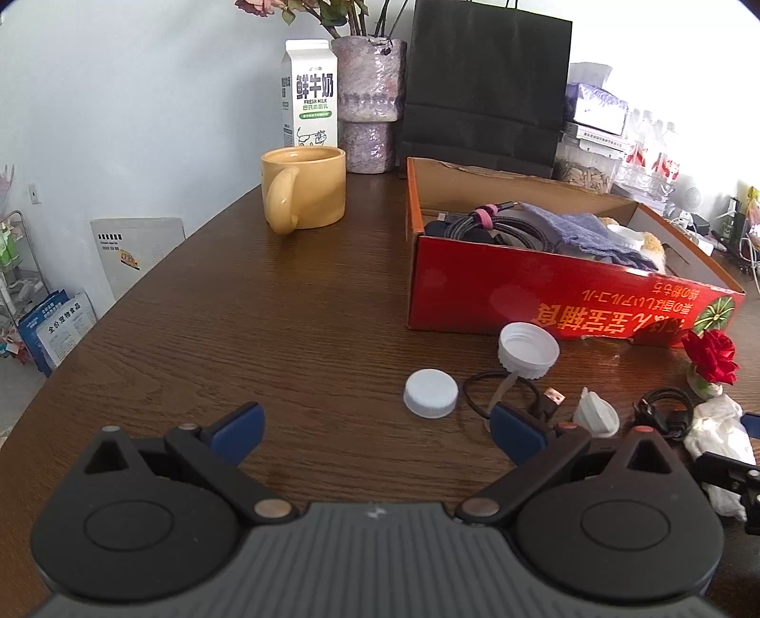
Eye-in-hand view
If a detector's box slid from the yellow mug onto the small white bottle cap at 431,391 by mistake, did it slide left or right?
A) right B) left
A
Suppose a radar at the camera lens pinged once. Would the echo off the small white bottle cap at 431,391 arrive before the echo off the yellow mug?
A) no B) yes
B
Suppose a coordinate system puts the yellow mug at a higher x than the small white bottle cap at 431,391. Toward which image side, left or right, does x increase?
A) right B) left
B
